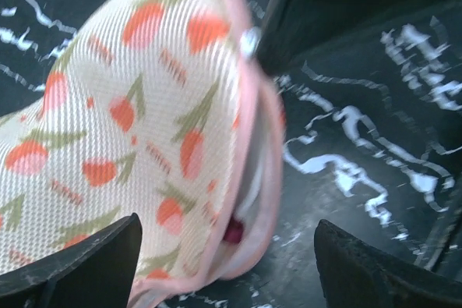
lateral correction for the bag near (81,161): left
